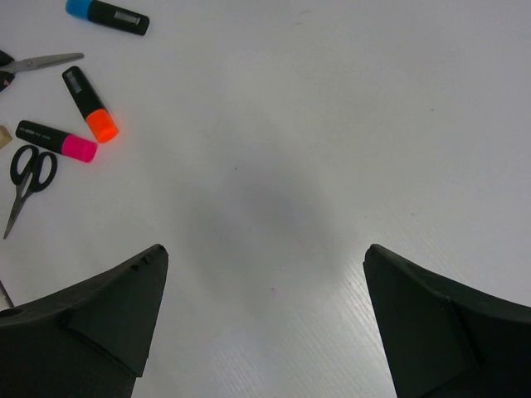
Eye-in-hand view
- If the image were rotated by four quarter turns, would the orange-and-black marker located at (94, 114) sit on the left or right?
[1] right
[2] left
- 2
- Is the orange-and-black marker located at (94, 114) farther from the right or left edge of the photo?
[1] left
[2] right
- 2
